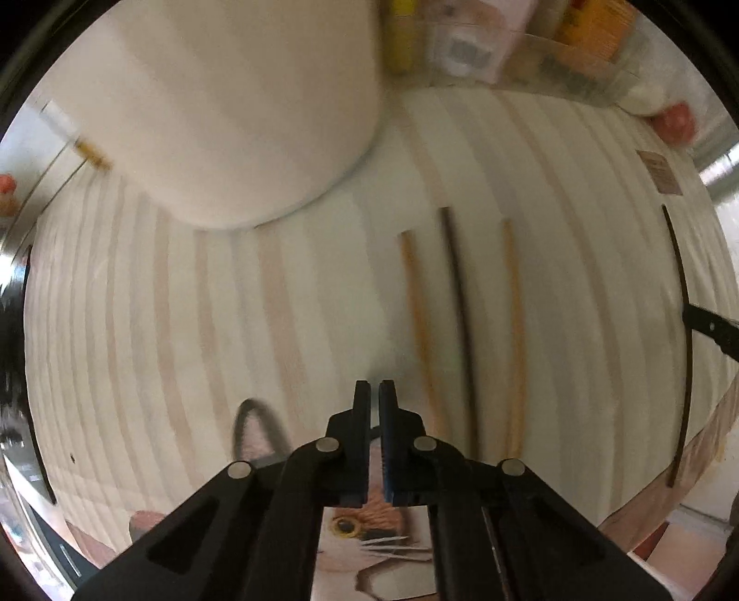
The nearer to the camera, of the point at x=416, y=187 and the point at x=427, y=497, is the point at x=427, y=497.
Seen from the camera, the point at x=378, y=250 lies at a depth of 0.172 metres.
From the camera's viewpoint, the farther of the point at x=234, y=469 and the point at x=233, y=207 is the point at x=233, y=207.
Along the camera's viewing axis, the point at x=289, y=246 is 0.171 metres out.
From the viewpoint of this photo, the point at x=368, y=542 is 0.136 metres away.
